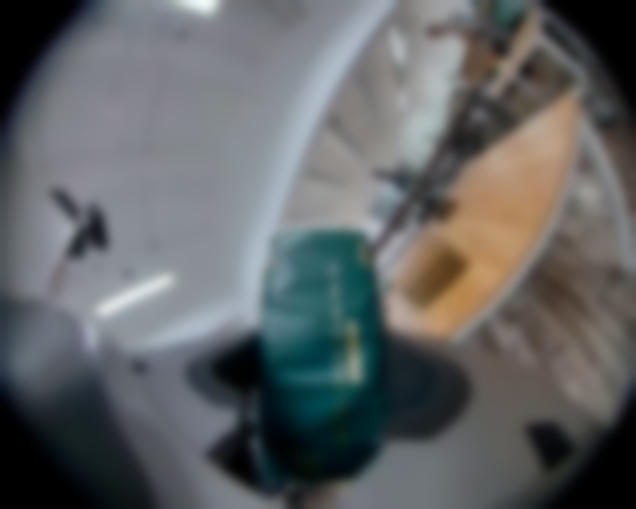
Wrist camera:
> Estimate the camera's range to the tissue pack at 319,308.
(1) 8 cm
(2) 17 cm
(1) 8 cm
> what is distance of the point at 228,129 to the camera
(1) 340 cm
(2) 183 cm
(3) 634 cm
(2) 183 cm
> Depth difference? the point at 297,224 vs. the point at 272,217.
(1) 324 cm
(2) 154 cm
(1) 324 cm
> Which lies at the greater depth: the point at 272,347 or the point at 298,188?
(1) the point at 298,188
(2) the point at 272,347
(1) the point at 298,188
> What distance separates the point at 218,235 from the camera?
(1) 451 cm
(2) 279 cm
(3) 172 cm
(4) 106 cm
(2) 279 cm
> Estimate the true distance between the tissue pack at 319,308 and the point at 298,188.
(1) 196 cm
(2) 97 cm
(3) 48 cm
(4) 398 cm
(1) 196 cm
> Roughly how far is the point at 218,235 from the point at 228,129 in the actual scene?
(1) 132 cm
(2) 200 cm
(2) 200 cm
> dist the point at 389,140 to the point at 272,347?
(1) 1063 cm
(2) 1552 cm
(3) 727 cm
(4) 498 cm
(3) 727 cm
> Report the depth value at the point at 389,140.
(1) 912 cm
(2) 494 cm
(2) 494 cm
